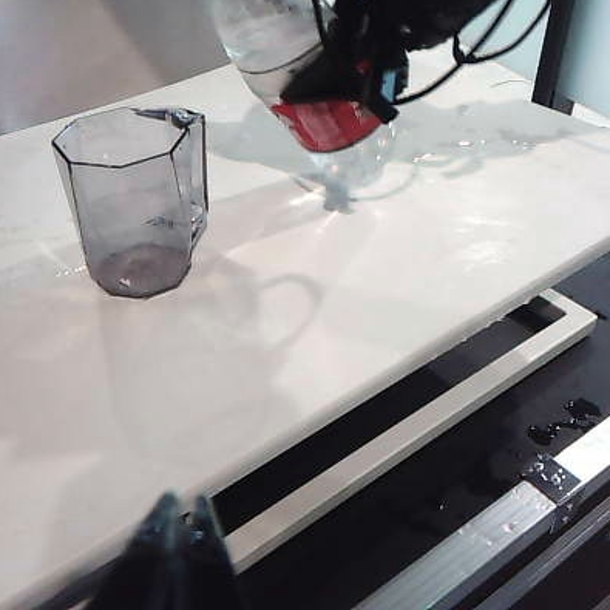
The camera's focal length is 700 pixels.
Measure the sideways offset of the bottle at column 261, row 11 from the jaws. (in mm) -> right: 11
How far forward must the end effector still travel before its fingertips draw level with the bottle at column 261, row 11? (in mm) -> 414
